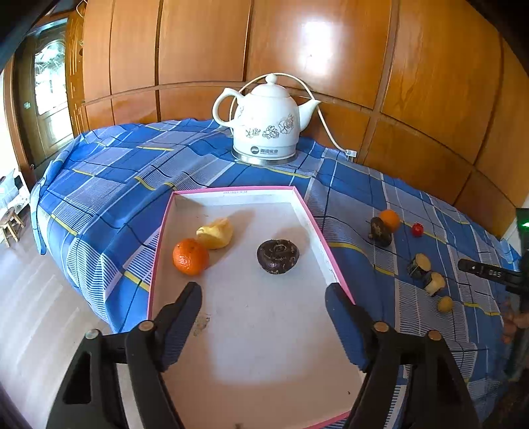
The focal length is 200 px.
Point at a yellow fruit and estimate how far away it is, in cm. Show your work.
Pixel: (214, 236)
Endpoints: (209, 223), (222, 247)
Apparent size = sqrt((222 - 209)^2 + (247 - 223)^2) = 27 px
Actual size: about 3.1 cm
Distance = focal length * actual size / apparent size = 200 * 3.1 / 27 = 23.0 cm
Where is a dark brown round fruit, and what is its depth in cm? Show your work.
Pixel: (278, 256)
Endpoints: (257, 257), (299, 255)
Apparent size = sqrt((299 - 257)^2 + (257 - 255)^2) = 42 px
Actual size: about 4.5 cm
Distance = focal length * actual size / apparent size = 200 * 4.5 / 42 = 21.4 cm
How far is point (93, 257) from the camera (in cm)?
20.5
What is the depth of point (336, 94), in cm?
42.9
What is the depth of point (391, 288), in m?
0.224
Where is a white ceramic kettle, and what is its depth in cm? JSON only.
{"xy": [267, 124], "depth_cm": 35.9}
